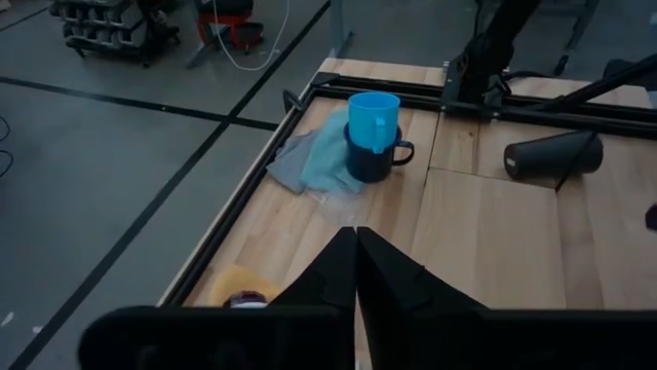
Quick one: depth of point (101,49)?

295.1 cm.

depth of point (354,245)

9.0 cm.

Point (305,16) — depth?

329.9 cm.

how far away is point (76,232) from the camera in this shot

175.7 cm.

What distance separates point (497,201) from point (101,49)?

359.0 cm.

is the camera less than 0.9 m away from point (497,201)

Yes.

